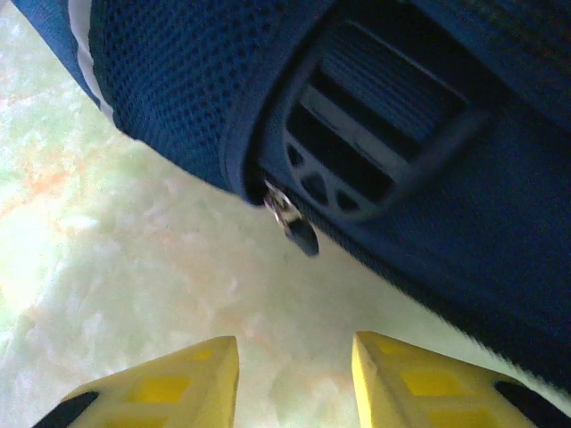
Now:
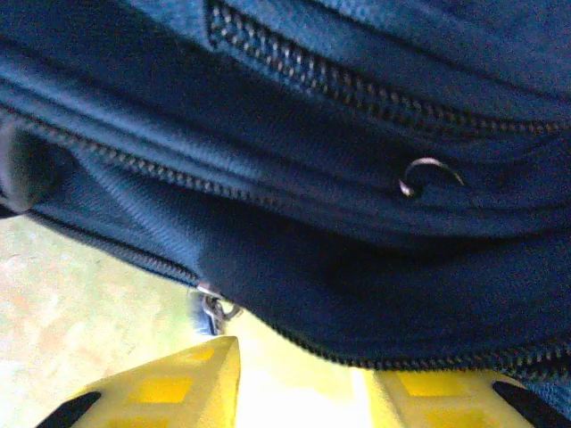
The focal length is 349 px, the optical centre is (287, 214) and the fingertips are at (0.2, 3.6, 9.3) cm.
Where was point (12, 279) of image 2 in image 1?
[190, 250]
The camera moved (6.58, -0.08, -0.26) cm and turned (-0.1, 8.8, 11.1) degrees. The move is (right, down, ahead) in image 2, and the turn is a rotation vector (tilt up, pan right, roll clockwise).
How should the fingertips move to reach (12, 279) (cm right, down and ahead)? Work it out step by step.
In image 1: (190, 250)
Lens distortion: small
Corrected for the turn = (190, 250) rotated by (0.1, -8.8, -11.1) degrees = (139, 276)
Disparity in x = 139 − 12 = 127 px
Pixels from centre = 139 − 287 = -148 px
Depth = (focal length × move right − pixels from centre × move ahead) ÷ disparity = (349 × 6.58 − (-148) × (-0.26)) ÷ 127 = (2296.42 − 38.48) ÷ 127 = 2257.94 ÷ 127 = 17.8 cm
Right of the camera ≈ -14.3 cm
Down from the camera ≈ 3.4 cm
From the fingertips = (right, down, depth) − fingertips = (-14.3, 3.4, 17.8) − (0.2, 3.6, 9.3) = (-14.5, -0.2, 8.5) cm
If I closed now, would that point be between the fingertips? no
